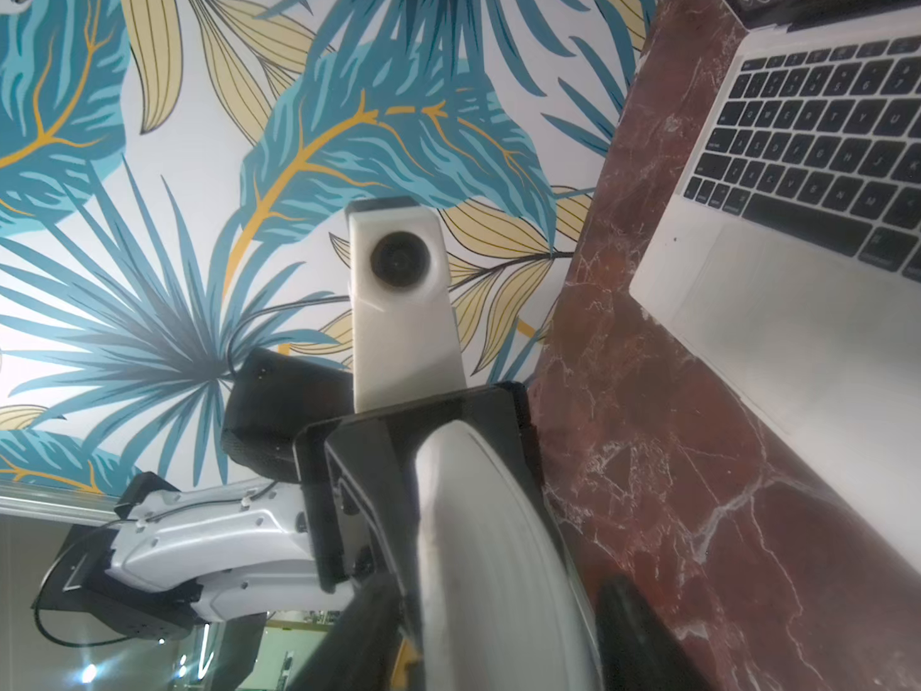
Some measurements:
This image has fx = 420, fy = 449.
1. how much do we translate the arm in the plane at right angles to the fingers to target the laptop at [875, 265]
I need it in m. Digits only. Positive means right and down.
0.189, -0.030
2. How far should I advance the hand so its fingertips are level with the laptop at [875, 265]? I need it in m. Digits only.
0.147
